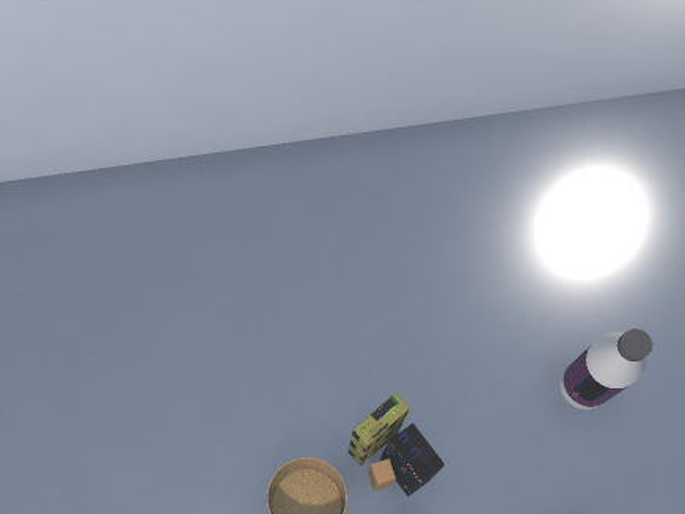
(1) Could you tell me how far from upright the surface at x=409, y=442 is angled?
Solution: About 90 deg
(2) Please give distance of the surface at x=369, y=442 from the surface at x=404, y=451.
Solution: About 4 cm
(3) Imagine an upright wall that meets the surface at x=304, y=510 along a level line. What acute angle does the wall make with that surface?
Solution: About 90 deg
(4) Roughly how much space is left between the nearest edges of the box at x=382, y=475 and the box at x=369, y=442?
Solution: About 1 cm
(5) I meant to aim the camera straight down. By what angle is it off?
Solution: About 22 deg
